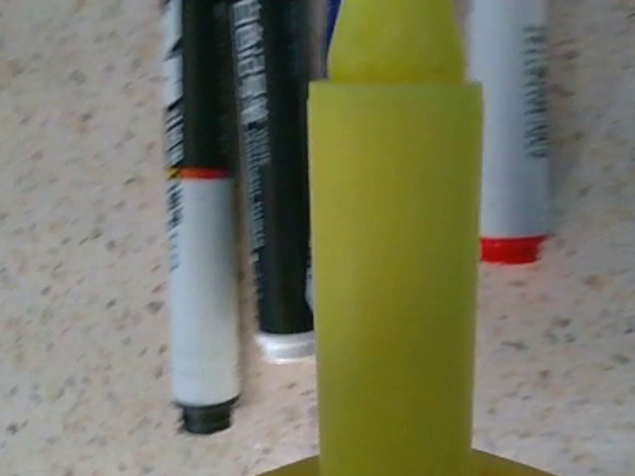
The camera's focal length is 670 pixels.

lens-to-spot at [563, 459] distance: 5.6 inches
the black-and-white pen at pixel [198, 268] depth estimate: 6.4 inches
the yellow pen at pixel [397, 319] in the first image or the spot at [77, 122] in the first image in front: the yellow pen at pixel [397, 319] in the first image
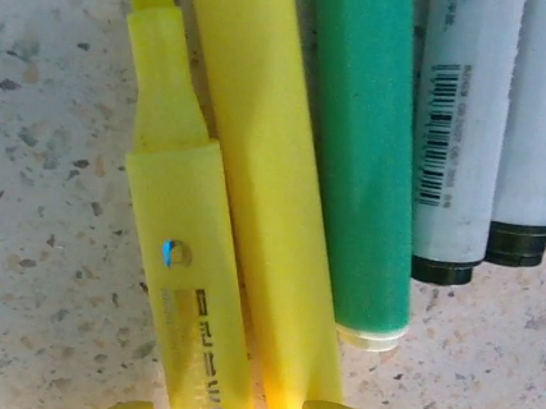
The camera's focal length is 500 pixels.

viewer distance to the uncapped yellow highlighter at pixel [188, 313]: 3.1 inches
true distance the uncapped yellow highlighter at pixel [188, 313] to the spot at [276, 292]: 0.6 inches
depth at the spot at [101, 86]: 3.1 inches
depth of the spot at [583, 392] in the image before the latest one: 5.5 inches
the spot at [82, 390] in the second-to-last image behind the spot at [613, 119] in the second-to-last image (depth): 2.8 inches
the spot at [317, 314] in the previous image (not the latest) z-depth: 2.5 inches
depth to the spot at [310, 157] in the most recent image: 3.2 inches
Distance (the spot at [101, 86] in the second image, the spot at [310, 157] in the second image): 1.4 inches
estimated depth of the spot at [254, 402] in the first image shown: 6.9 inches
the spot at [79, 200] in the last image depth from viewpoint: 3.2 inches
